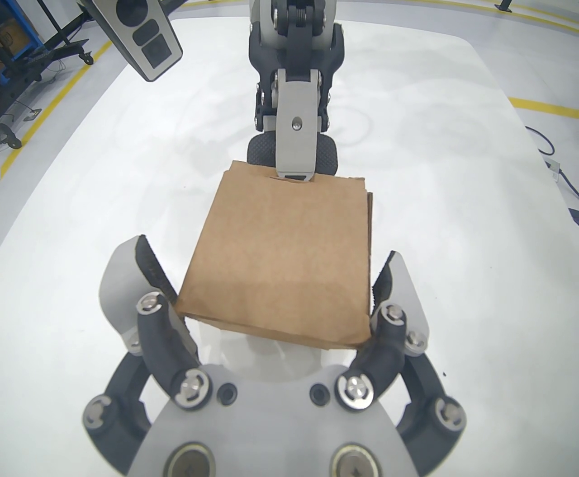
The camera depth at the spot at (x=360, y=32) is 360 mm.
Measured from the camera, the closer of the spot at (x=43, y=319) and the spot at (x=191, y=83) is the spot at (x=43, y=319).
From the spot at (x=360, y=32) to the spot at (x=383, y=27) it is 58 mm.
In camera coordinates, the spot at (x=460, y=75) has a depth of 305 mm.
The vector from the spot at (x=364, y=132) to the spot at (x=190, y=359) has a length of 281 mm.
Looking through the camera, the spot at (x=190, y=359) is about 65 mm away.
The estimated depth of the spot at (x=383, y=27) from the camera is 371 mm.
The spot at (x=364, y=132) sits 251 mm from the camera.
